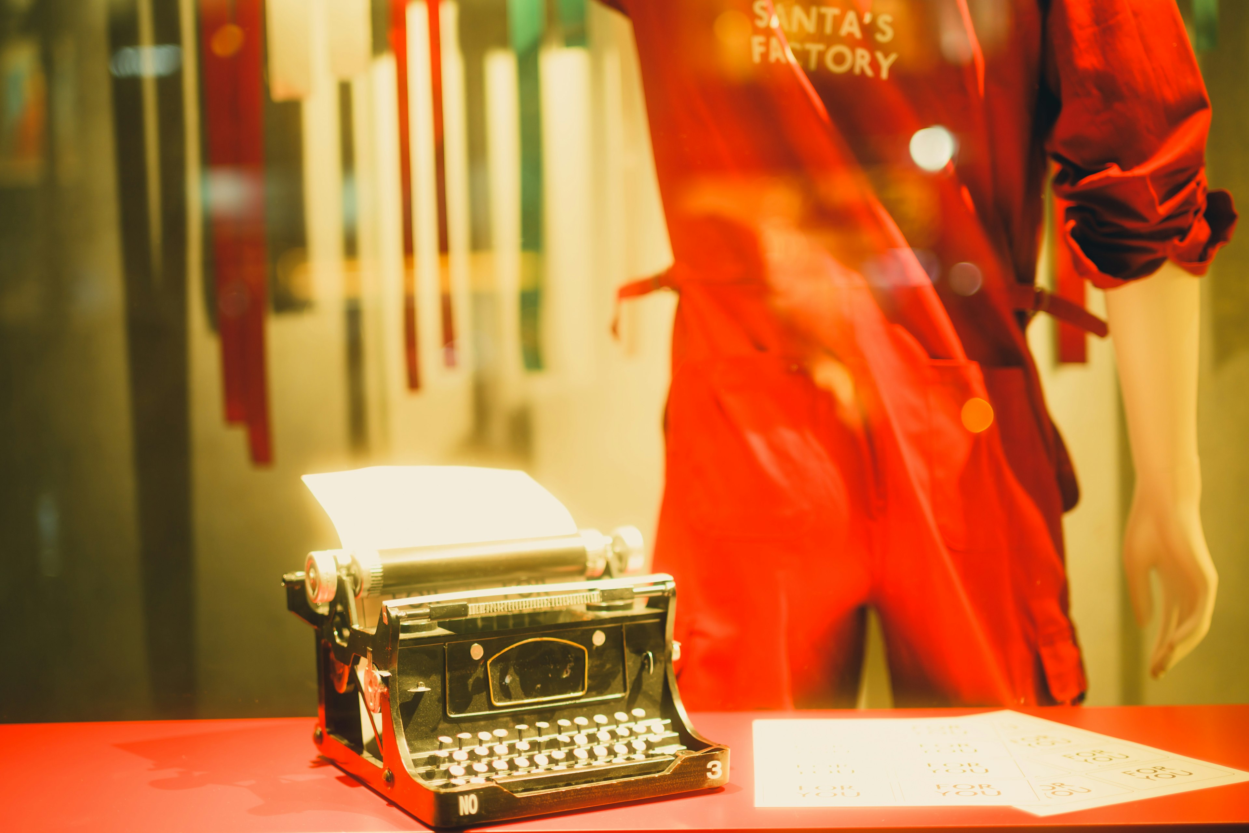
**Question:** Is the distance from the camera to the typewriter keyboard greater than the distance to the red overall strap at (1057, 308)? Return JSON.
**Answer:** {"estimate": false}

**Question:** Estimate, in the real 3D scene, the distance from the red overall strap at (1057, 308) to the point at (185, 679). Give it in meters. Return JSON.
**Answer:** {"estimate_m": 1.12}

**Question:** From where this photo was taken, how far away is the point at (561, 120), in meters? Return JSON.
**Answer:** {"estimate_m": 1.74}

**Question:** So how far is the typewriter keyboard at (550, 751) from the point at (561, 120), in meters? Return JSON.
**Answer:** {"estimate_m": 0.81}

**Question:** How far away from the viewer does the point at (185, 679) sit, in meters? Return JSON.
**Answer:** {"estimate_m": 1.77}

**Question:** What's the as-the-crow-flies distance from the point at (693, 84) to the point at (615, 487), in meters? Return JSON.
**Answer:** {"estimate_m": 0.50}

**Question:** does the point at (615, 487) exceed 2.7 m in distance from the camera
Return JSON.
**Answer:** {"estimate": false}

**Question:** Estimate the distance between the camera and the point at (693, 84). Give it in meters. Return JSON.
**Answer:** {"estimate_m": 1.59}

